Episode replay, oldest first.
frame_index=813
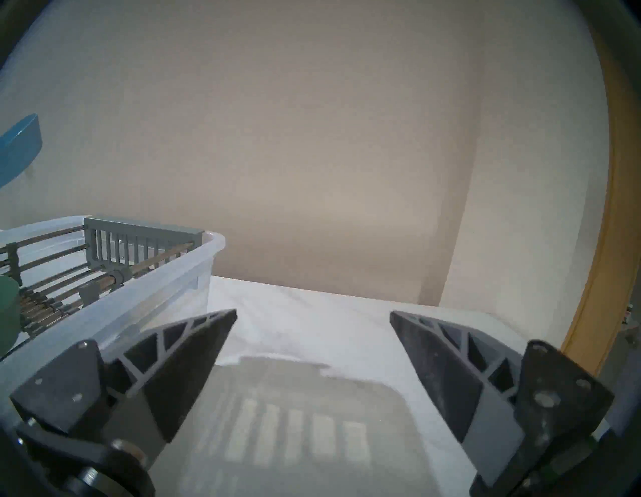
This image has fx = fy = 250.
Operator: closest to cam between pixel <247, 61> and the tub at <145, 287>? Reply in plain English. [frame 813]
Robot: For pixel <247, 61> versus the tub at <145, 287>, closer to the camera is the tub at <145, 287>.
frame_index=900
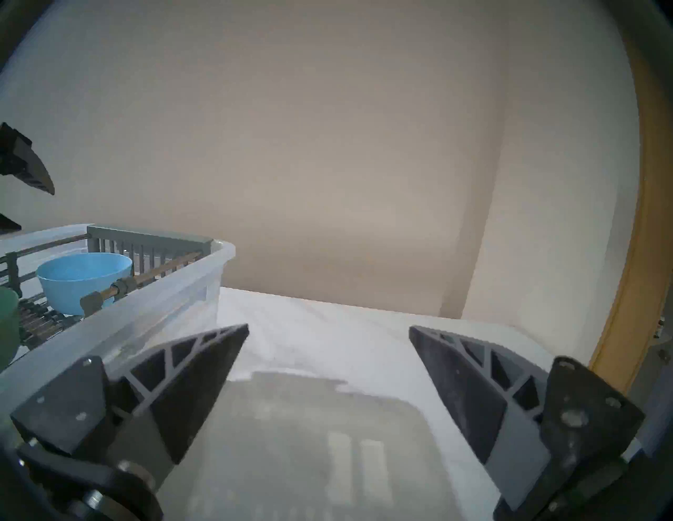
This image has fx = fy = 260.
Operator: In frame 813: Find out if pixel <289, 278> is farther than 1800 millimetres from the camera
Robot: No.
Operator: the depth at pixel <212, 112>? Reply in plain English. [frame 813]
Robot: Pixel <212, 112> appears at a camera distance of 882 millimetres.
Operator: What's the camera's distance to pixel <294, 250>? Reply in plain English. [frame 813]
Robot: In camera coordinates, pixel <294, 250> has a depth of 1032 millimetres.
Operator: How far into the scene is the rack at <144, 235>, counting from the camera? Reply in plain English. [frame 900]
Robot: The distance from the camera to the rack at <144, 235> comes out to 353 millimetres.
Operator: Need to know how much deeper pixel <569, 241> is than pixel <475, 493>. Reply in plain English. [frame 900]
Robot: Depth-wise, pixel <569, 241> exceeds pixel <475, 493> by 381 millimetres.
